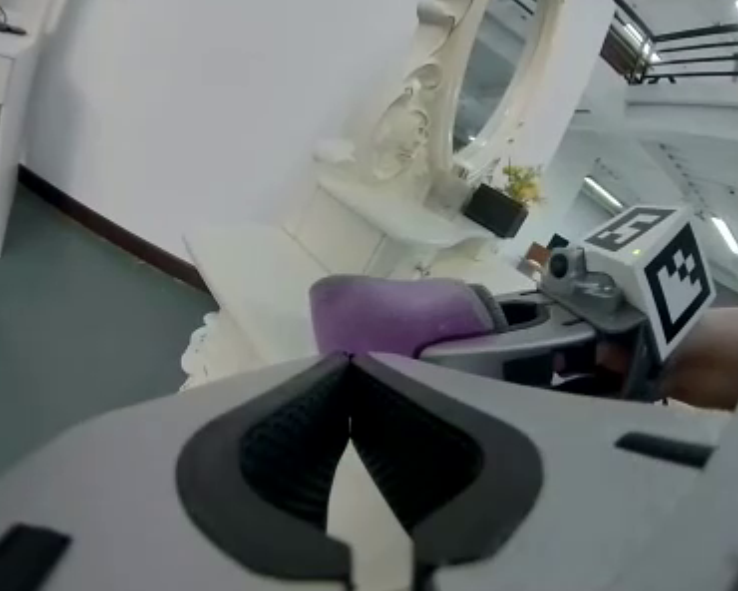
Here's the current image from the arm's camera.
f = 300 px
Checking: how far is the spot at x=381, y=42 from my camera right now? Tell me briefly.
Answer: Looking through the camera, the spot at x=381, y=42 is about 88.9 cm away.
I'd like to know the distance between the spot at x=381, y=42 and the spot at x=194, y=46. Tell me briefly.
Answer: The distance separating the spot at x=381, y=42 and the spot at x=194, y=46 is roughly 76.0 cm.
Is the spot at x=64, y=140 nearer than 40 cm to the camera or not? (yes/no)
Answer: No
